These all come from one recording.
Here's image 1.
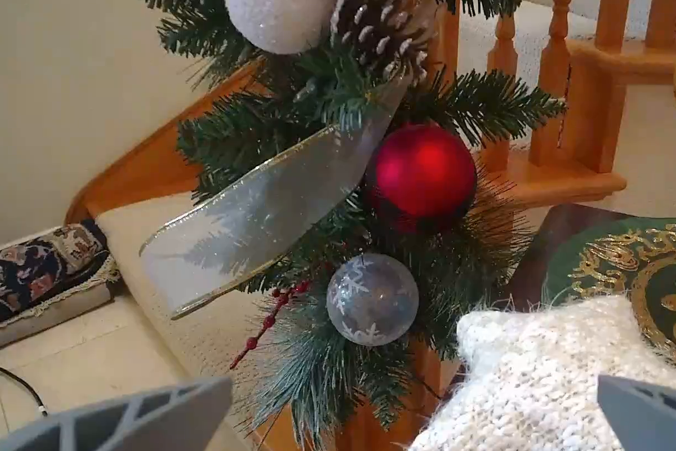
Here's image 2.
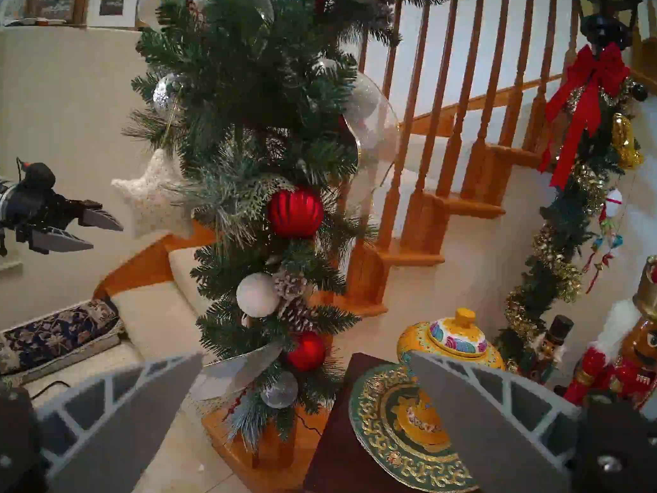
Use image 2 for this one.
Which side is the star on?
left
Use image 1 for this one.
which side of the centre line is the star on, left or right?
right
